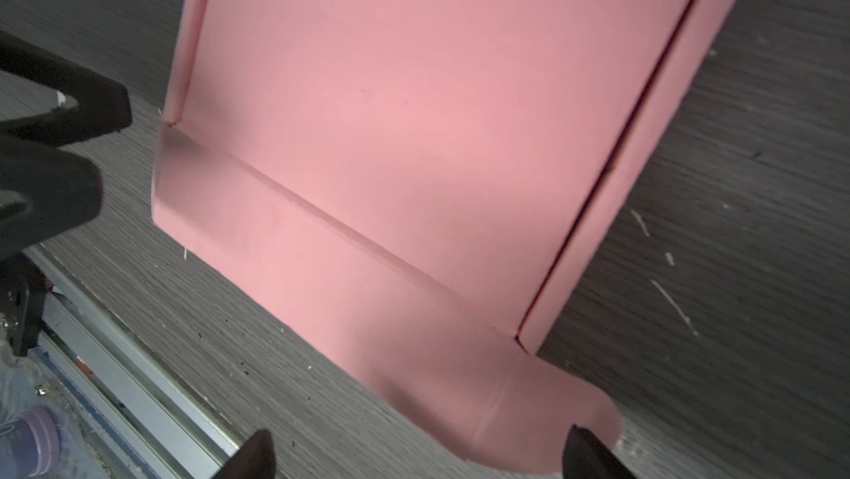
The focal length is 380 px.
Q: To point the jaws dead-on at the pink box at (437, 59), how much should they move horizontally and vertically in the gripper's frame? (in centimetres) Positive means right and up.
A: (0.5, 8.1)
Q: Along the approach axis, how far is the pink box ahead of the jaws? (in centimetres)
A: 4.8
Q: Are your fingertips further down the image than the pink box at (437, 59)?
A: yes
